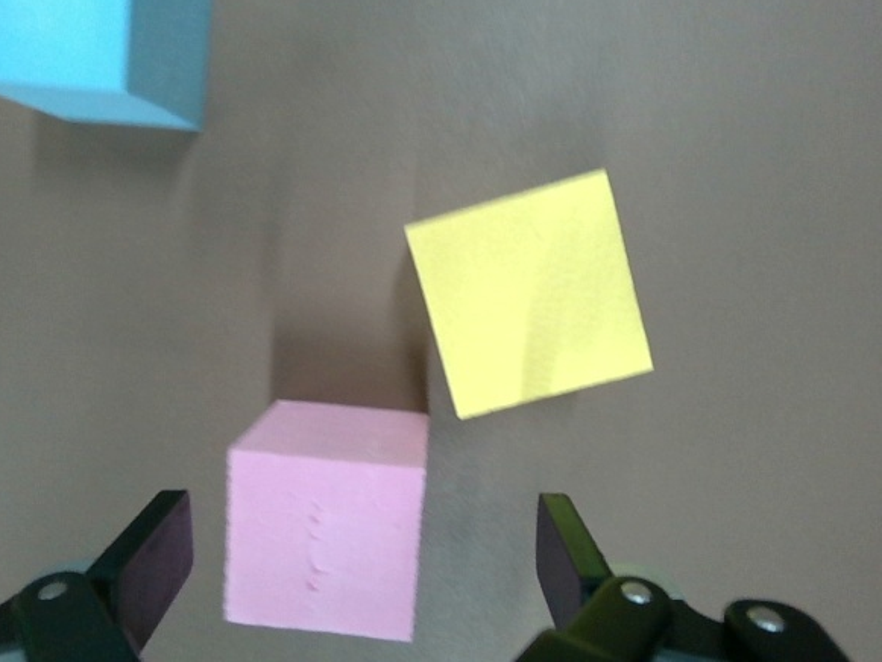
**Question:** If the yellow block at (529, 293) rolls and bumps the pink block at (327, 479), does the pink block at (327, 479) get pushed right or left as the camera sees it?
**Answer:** left

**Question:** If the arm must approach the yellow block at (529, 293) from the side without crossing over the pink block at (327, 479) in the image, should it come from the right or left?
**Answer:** right

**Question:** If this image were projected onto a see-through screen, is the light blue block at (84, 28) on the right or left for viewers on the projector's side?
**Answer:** left

